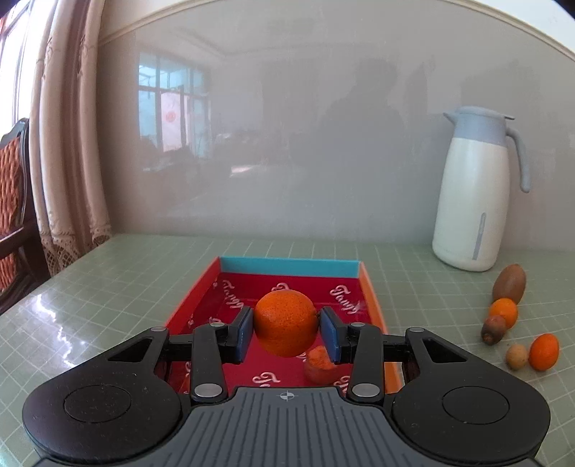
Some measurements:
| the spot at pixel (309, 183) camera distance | 488 mm |
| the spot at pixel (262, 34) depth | 392 mm |
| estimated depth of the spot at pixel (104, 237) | 548 mm |
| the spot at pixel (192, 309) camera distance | 234 mm |
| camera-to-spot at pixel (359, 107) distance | 421 mm |
